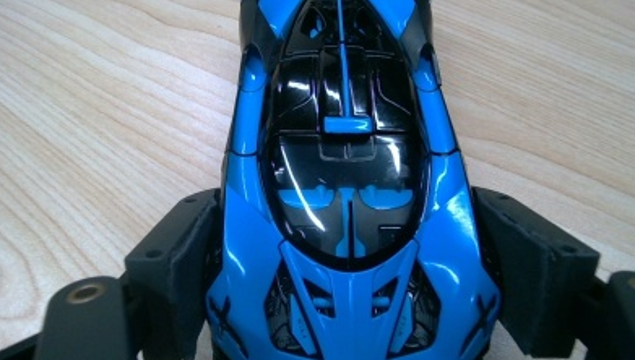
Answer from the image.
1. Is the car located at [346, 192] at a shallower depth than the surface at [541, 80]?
Yes.
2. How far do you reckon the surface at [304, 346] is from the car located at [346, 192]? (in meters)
0.032 m.
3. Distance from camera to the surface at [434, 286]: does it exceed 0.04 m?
Yes.
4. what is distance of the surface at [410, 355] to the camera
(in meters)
0.065 m.
